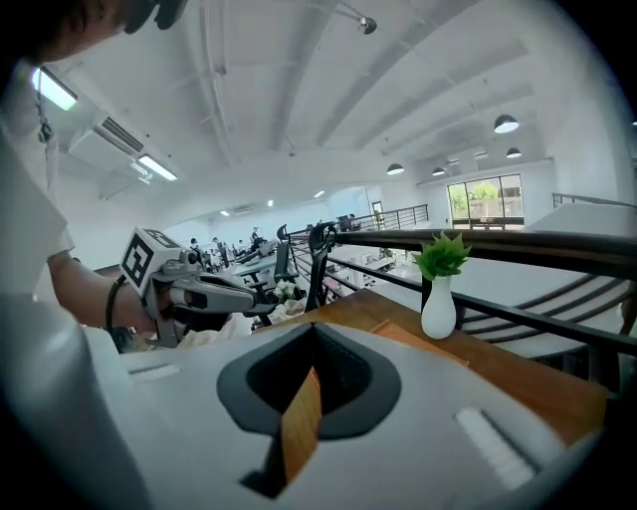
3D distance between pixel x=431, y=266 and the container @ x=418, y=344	0.19 m
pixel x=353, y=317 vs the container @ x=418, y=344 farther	pixel x=353, y=317
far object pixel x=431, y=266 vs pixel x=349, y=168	pixel x=349, y=168
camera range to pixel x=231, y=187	3.87 m
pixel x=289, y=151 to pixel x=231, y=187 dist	2.02 m
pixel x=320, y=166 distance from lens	4.43 m
